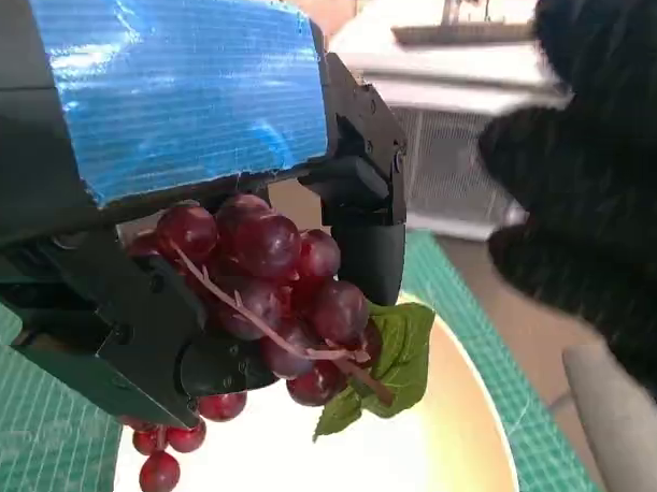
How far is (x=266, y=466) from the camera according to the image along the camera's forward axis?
0.29 m

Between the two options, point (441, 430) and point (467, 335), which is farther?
point (467, 335)

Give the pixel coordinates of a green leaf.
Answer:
(388, 364)

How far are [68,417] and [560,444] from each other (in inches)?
14.65

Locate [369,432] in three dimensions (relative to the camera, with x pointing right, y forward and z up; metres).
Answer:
(0.030, 0.313, -0.139)

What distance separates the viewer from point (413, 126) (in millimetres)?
1331

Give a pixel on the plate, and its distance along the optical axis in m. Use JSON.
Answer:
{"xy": [437, 447], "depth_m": 0.295}

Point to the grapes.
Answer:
(270, 295)

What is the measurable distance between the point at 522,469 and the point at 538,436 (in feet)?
0.10

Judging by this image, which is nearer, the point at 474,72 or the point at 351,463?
the point at 351,463

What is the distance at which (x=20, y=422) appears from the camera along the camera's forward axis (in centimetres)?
31.9

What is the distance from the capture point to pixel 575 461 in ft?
0.97

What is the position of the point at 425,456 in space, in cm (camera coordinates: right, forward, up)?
(6.8, 29.5, -14.8)

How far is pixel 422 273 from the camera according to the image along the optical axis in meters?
0.46

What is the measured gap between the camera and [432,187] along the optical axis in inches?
57.19

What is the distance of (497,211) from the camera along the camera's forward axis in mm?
1459

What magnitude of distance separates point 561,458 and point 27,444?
0.39 metres

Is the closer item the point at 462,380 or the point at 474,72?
the point at 462,380

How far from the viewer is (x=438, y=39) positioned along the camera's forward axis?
3.822 feet

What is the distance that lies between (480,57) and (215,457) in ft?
3.65
